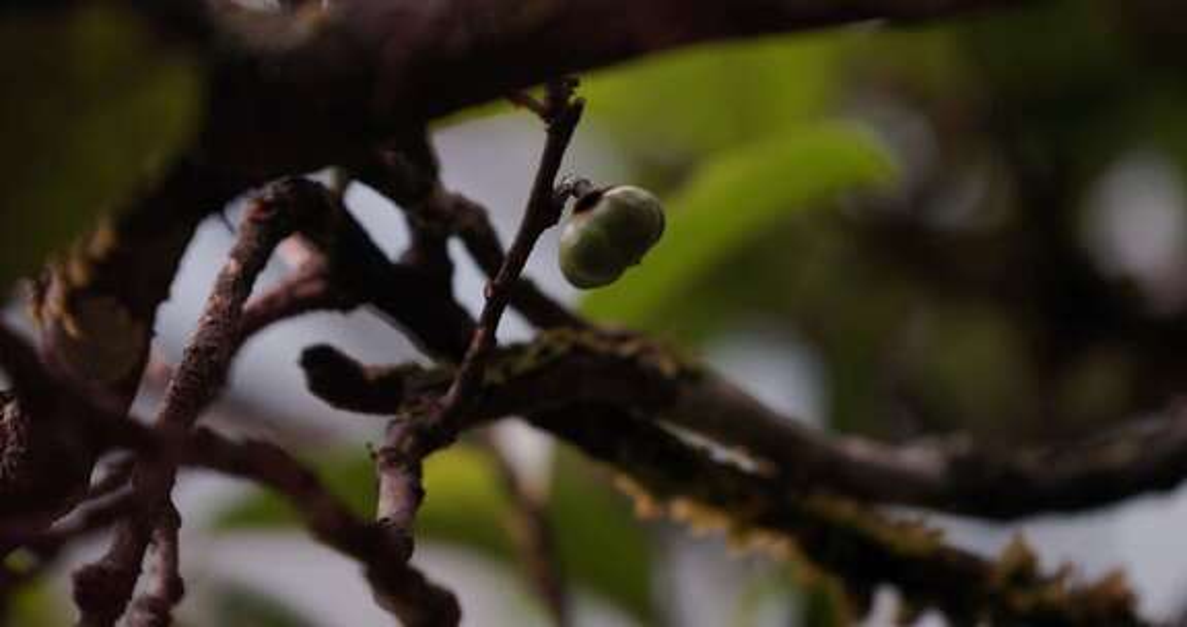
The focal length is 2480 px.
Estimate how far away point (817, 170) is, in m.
0.314
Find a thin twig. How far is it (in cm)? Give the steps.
Location: (520, 248)
Edges: (446, 425), (569, 83)
Size in the image = √((569 − 446)² + (425 − 83)²) = 363 px
Physical size ≈ 2.7 cm
Distance from the camera = focal length × physical size ÷ size in the image = 2480 × 2.7 ÷ 363 = 18.4 cm
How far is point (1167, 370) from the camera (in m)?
0.414
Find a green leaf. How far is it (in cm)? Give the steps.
Location: (740, 213)
Edges: (588, 312), (864, 130)
Size in the image = √((864 − 588)² + (312 − 130)²) = 331 px
Physical size ≈ 4.2 cm
Distance from the camera = focal length × physical size ÷ size in the image = 2480 × 4.2 ÷ 331 = 31.5 cm
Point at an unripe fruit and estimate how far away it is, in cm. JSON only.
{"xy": [608, 234], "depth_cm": 19.2}
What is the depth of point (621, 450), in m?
0.237
